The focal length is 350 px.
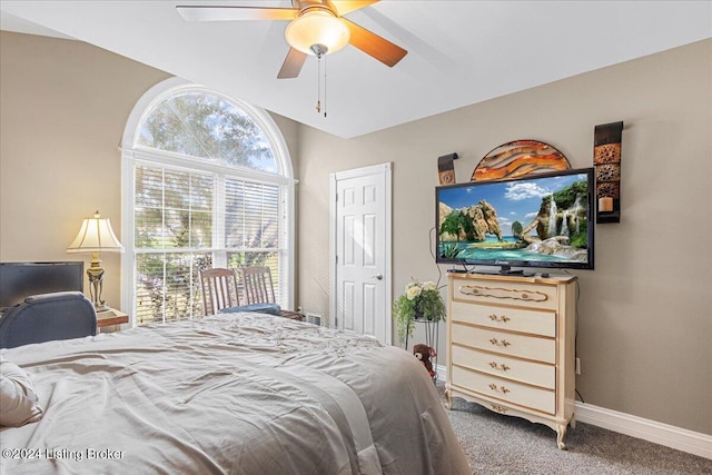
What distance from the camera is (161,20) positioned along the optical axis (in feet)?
6.89

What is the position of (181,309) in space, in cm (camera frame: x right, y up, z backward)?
(-189, -79, -379)

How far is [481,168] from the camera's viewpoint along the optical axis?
316 centimetres

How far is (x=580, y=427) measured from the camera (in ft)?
8.30

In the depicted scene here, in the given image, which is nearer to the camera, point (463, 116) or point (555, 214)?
point (555, 214)

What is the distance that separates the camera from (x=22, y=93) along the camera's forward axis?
2.83m

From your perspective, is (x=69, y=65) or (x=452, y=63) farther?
(x=69, y=65)

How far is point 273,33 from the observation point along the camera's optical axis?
224 cm

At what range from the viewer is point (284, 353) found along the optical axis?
4.87 ft

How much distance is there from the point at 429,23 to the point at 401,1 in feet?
0.86

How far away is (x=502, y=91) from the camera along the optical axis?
299cm

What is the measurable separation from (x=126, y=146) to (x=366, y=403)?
346 centimetres

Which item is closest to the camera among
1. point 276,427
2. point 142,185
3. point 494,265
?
point 276,427

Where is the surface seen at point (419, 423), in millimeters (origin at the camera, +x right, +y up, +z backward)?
(243, -707, -1326)

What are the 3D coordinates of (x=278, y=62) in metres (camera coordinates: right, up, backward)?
(-0.58, 1.30, -2.59)

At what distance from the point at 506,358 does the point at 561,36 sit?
7.15 ft

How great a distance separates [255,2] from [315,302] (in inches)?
138

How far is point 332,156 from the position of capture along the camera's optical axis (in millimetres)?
4539

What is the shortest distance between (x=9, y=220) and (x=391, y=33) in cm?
324

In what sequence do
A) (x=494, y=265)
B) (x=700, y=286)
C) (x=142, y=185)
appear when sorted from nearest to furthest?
1. (x=700, y=286)
2. (x=494, y=265)
3. (x=142, y=185)

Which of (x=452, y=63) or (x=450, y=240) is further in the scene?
(x=450, y=240)

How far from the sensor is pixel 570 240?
100 inches

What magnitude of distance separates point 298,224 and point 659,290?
12.8ft
